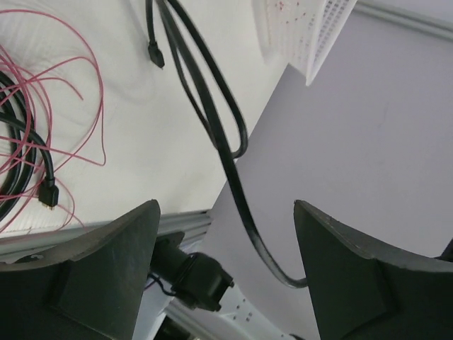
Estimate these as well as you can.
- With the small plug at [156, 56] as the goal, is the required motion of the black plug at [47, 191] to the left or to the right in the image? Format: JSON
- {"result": "right"}
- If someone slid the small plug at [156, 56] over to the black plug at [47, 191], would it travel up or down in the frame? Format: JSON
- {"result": "down"}
